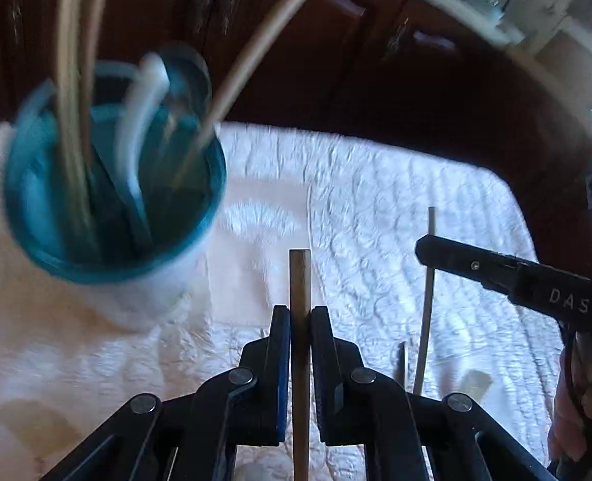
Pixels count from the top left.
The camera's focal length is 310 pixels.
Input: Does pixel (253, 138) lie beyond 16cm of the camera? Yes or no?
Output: yes
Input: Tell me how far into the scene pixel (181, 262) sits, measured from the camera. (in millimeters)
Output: 134mm
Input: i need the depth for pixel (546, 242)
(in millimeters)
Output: 620mm
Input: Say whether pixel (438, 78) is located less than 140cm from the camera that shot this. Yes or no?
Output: yes
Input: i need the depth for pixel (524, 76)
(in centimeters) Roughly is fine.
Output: 62cm
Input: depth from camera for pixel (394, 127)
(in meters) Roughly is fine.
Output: 0.88m
